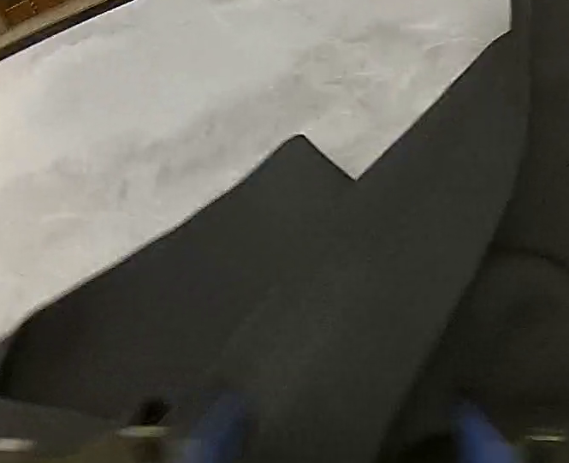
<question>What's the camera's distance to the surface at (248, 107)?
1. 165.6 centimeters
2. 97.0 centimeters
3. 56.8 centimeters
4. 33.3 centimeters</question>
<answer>4. 33.3 centimeters</answer>
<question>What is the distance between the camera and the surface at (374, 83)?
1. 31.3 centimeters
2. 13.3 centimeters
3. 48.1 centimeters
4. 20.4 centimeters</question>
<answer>1. 31.3 centimeters</answer>
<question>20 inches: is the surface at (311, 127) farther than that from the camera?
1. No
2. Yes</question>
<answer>1. No</answer>
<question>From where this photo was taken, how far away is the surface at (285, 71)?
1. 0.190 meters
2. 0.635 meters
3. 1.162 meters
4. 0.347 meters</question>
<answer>4. 0.347 meters</answer>
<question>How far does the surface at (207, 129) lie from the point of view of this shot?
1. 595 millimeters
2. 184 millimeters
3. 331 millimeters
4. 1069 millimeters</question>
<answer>3. 331 millimeters</answer>
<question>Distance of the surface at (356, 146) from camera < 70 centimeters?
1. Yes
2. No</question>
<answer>1. Yes</answer>
